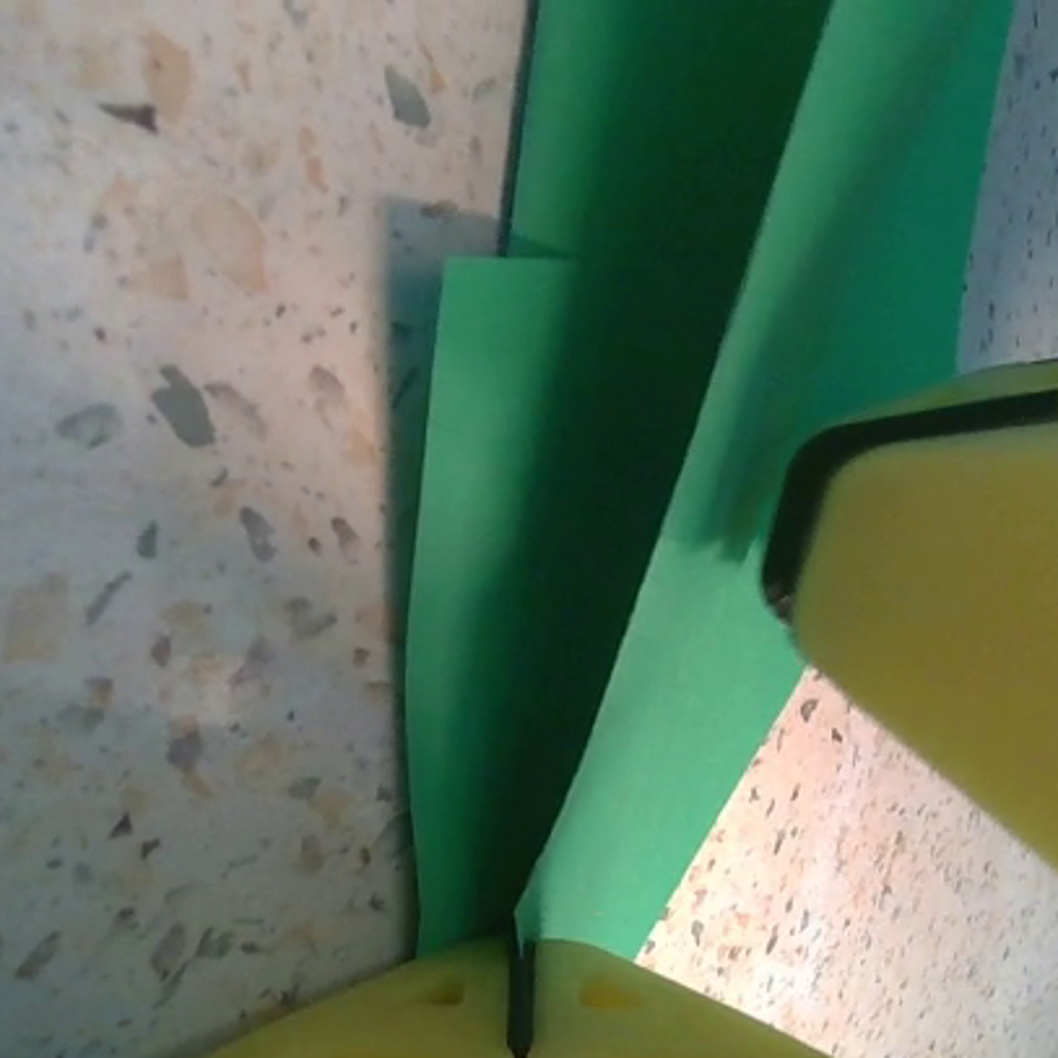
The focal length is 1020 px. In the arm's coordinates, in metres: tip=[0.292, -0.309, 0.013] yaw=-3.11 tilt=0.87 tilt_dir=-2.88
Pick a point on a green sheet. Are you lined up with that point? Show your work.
Green sheet: pixel (599, 669)
Going straight down, the gripper lands at: (493, 977)
Error right in the image ≈ 0.011 m
Error up in the image ≈ 0.029 m
Image right, in the arm's axes = (cos(yaw), sin(yaw)) = (cos(-3.11), sin(-3.11)) = (-1.000, -0.032)
Image up, in the arm's axes = (-sin(yaw), cos(yaw)) = (0.032, -1.000)
Move = error right × image right + error up × image up = 0.011 × (-1.000, -0.032) + 0.029 × (0.032, -1.000) = (-0.010, -0.029) m
Target = tip + move = (0.292, -0.309) + (-0.010, -0.029) = (0.282, -0.338) m
Length of the move = √((-0.010)² + (-0.029)²) = 0.031 m
Lined up (within 0.02 m)? 0.031 ≥ 0.02, so no
